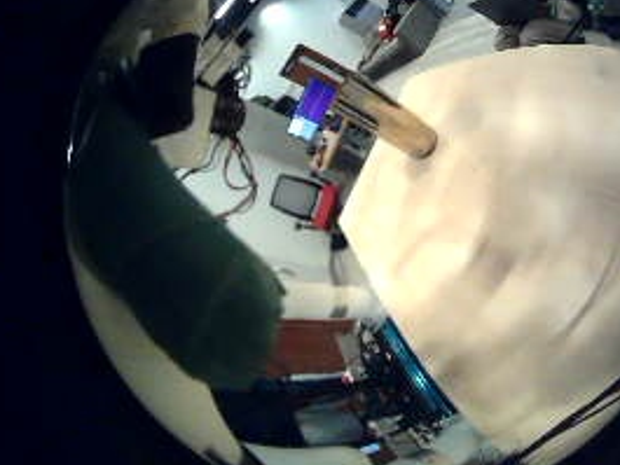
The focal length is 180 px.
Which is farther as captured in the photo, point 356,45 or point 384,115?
point 356,45

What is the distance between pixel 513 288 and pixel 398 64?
3.658m

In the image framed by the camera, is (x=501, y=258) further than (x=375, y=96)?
No

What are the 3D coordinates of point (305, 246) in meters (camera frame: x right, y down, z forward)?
(-0.070, 0.197, 2.590)

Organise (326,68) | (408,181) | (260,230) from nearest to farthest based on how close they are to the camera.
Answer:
(408,181), (260,230), (326,68)

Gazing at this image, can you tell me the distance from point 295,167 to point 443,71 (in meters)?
2.504

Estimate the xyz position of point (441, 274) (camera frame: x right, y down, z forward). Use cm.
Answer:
(24.3, 9.7, 28.1)

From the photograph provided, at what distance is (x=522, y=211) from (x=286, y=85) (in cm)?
440.0

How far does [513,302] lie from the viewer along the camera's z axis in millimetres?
137

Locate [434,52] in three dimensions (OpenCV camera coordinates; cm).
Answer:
(137.5, -231.3, 107.0)

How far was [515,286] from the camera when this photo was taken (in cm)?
13.8

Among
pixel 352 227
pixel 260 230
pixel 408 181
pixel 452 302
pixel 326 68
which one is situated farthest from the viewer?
pixel 326 68

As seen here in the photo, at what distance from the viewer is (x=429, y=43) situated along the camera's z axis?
1.114 metres

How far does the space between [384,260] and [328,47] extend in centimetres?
460.8

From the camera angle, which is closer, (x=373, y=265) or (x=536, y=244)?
(x=536, y=244)

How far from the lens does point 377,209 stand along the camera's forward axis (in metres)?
0.544

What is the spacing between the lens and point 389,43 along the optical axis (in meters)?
1.545

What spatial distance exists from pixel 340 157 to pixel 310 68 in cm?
254.4

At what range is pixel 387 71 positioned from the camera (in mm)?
2254

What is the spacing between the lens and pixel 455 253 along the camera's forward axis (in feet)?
0.839

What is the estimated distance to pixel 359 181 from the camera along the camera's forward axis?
2.417 feet

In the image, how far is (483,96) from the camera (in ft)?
0.595

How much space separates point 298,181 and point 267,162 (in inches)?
29.67
